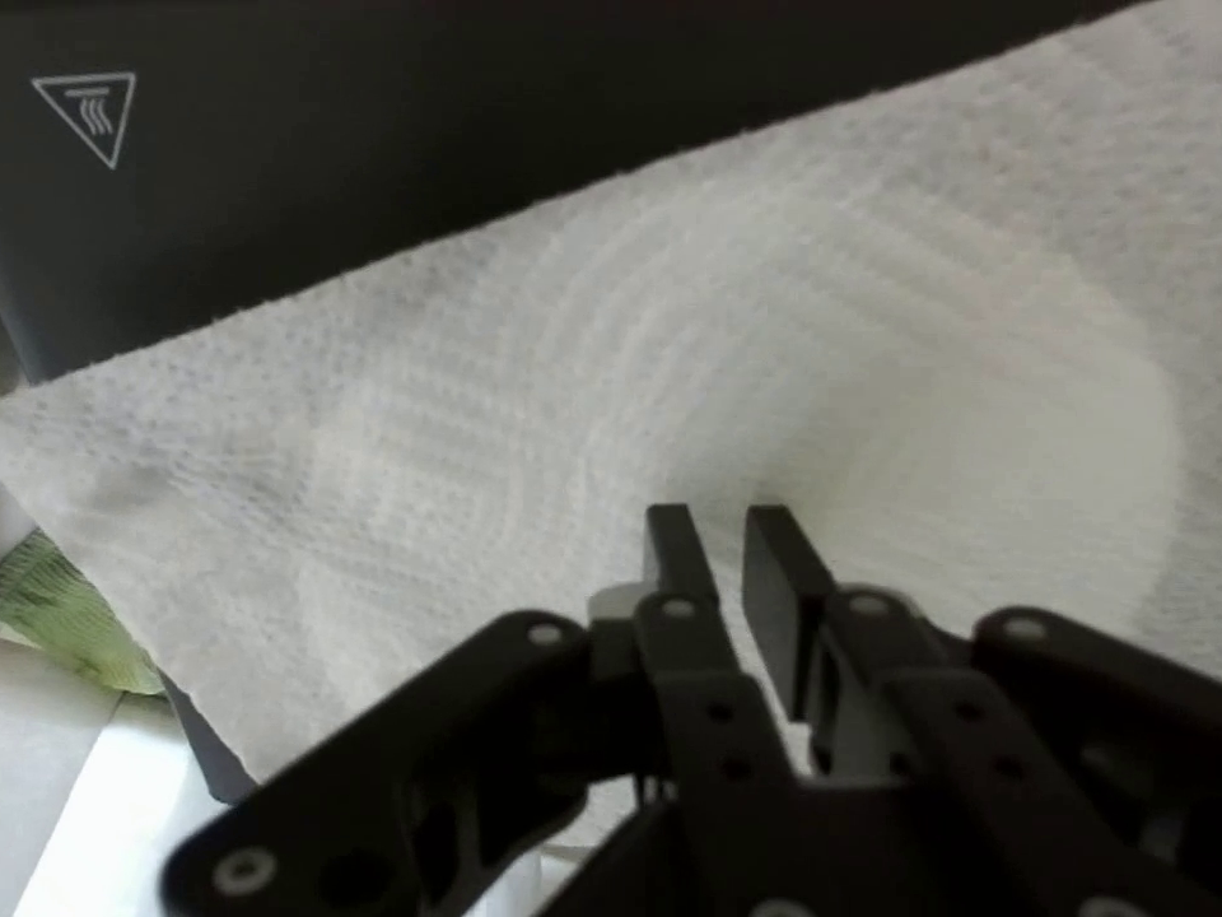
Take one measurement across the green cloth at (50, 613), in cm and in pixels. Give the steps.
Actual size ~ 9.6 cm
Edges: (2, 561), (120, 690)
Size in the image = sqrt((120 - 2)**2 + (690 - 561)**2) = 175 px
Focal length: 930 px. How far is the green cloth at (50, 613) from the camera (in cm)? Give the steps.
Depth = focal length * actual size / size in the image = 930 * 9.6 / 175 = 51.0 cm
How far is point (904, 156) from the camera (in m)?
0.141
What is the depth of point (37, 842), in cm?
45.9
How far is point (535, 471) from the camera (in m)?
0.169
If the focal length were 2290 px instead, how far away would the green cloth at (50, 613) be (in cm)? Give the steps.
Depth = focal length * actual size / size in the image = 2290 * 9.6 / 175 = 125.6 cm
